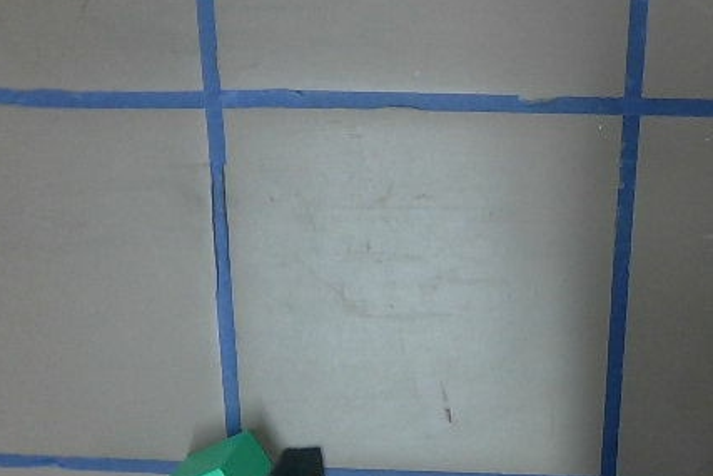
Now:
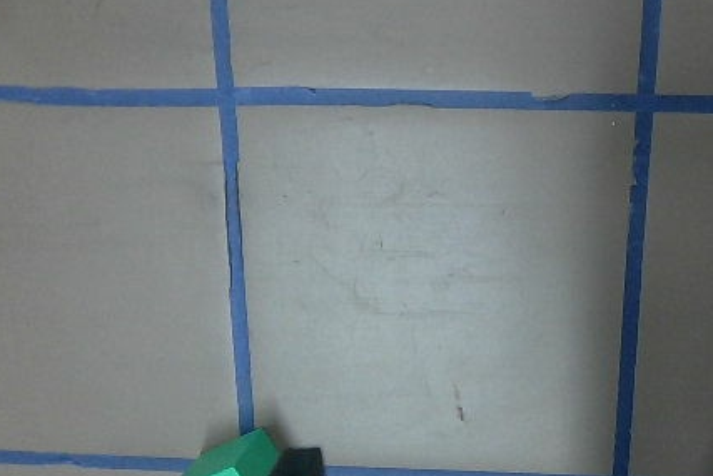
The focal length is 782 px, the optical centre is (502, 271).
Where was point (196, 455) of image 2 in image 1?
[182, 457]
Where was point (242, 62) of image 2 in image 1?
[229, 65]
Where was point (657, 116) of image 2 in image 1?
[644, 119]
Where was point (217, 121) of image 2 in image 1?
[204, 123]
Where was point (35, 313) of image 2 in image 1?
[21, 315]
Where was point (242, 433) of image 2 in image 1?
[229, 435]
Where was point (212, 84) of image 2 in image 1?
[199, 86]
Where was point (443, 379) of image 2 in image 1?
[431, 382]
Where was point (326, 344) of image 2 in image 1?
[314, 347]
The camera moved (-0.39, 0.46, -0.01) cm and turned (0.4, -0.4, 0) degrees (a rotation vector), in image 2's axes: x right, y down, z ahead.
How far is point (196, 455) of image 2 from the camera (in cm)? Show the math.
Same point in image 1: (182, 457)
Lens distortion: small
Corrected for the turn = (182, 457) rotated by (-0.4, 0.4, 0) degrees = (188, 462)
Shift in x = 188 - 196 = -8 px, too small to triangulate
Estimated depth ≈ 50.9 cm
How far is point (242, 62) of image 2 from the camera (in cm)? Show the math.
Same point in image 1: (229, 65)
Lens distortion: small
Corrected for the turn = (229, 65) rotated by (-0.4, 0.4, 0) degrees = (236, 71)
Shift in y = 71 - 62 = 9 px, too small to triangulate
Estimated depth ≈ 44.4 cm
